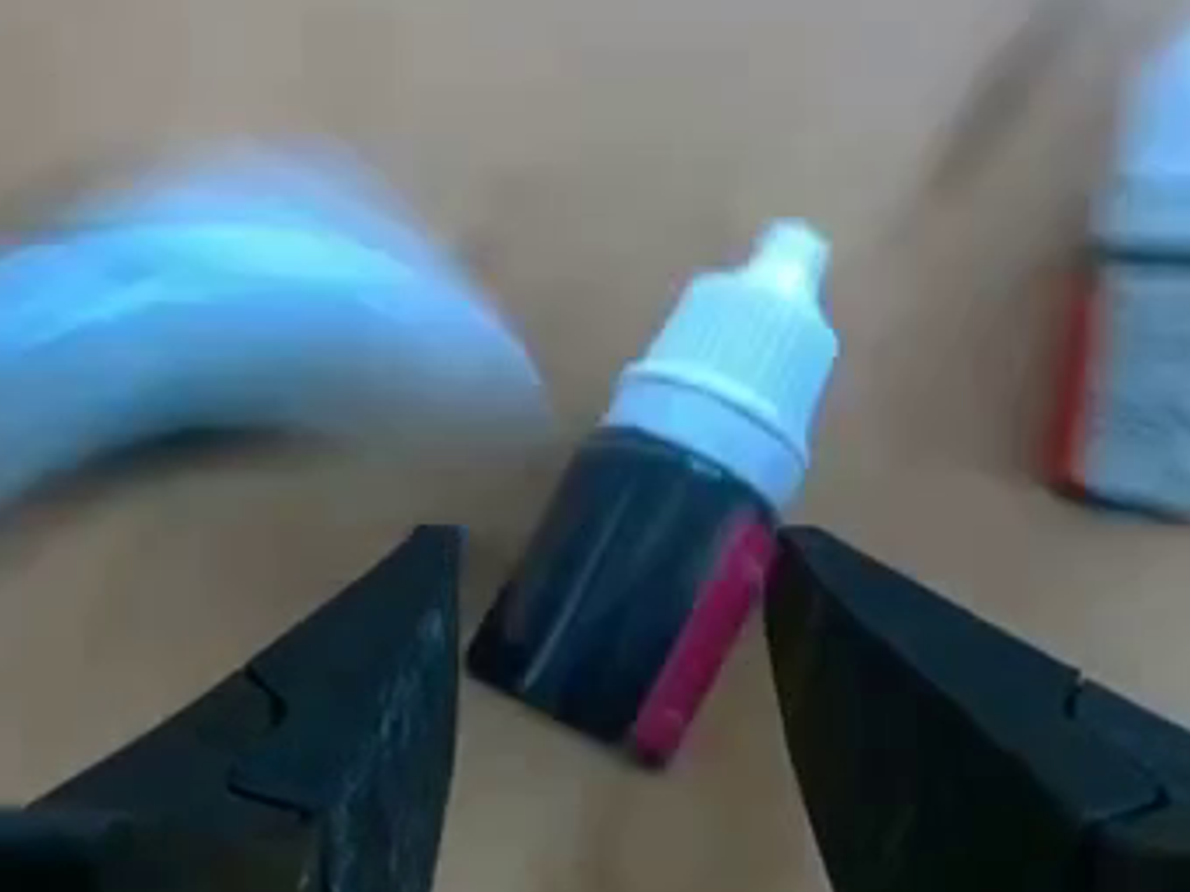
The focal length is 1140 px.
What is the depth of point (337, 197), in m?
0.102
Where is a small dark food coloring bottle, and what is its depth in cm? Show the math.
Pixel: (635, 582)
Endpoints: (561, 720), (825, 242)
Apparent size = sqrt((825 - 561)^2 + (720 - 242)^2) = 546 px
Real size: about 4.9 cm
Distance = focal length * real size / apparent size = 1140 * 4.9 / 546 = 10.2 cm
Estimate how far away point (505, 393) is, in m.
0.105
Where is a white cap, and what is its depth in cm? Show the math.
Pixel: (722, 390)
Endpoints: (675, 309), (822, 383)
Apparent size = sqrt((822 - 675)^2 + (383 - 309)^2) = 165 px
Real size: about 1.4 cm
Distance = focal length * real size / apparent size = 1140 * 1.4 / 165 = 9.7 cm
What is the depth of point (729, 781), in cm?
10.9
